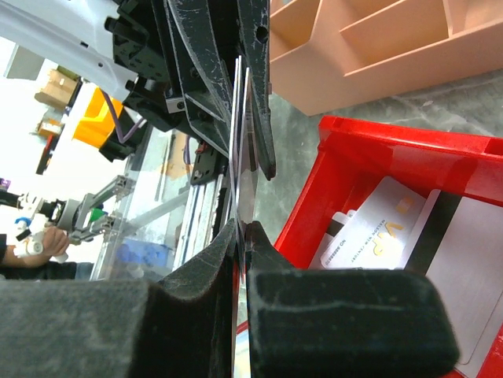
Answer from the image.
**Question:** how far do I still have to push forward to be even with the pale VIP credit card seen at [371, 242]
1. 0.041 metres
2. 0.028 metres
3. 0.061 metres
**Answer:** 2. 0.028 metres

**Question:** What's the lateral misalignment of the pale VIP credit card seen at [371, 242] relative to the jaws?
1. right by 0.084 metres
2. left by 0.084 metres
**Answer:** 1. right by 0.084 metres

